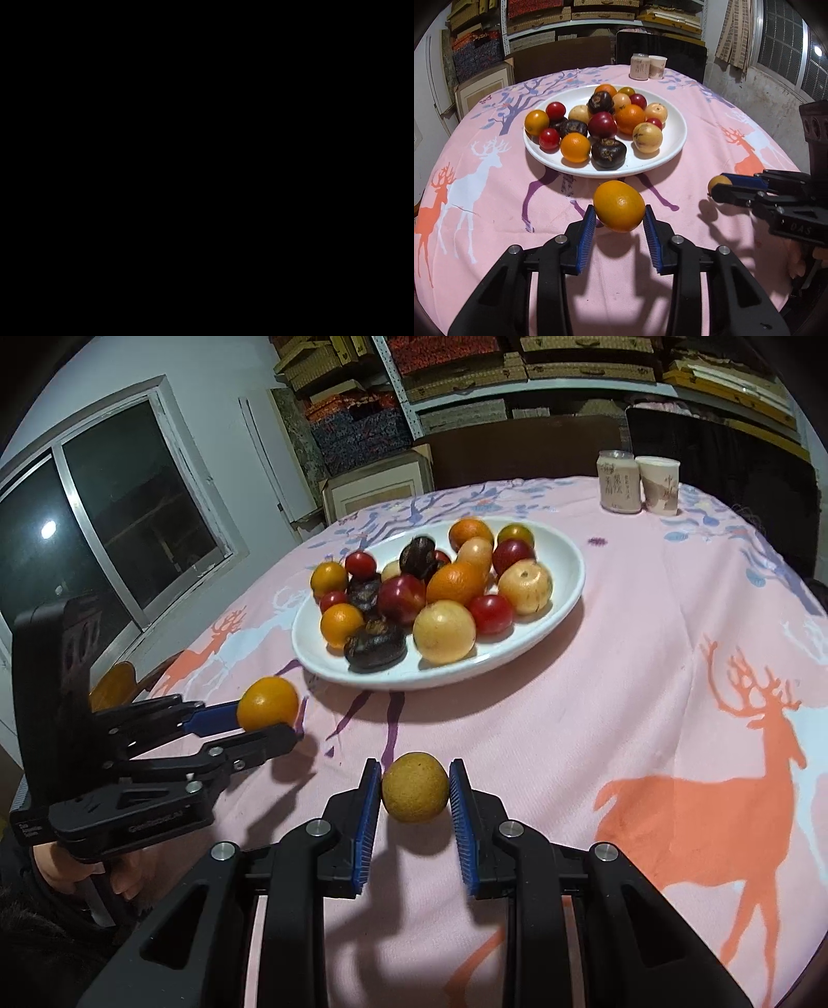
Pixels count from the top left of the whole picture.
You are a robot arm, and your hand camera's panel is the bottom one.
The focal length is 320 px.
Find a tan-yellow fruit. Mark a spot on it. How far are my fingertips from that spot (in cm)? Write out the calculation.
Where the fingertips would meet: at (418, 775), depth ≈ 12.9 cm
Tan-yellow fruit: at (415, 786), depth ≈ 10.9 cm
Forward = object depth - fingertip depth = 10.9 - 12.9 = -2.0 cm
Right of the fingertips ≈ -0.1 cm
Down from the fingertips ≈ -0.2 cm
Straight-line distance = sqrt(forward^2 + right^2 + down^2) = sqrt((-2.0)^2 + (-0.1)^2 + (-0.2)^2) = 2.0 cm
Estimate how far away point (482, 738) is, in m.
0.171
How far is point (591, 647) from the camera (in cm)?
18.9
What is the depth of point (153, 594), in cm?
100.1
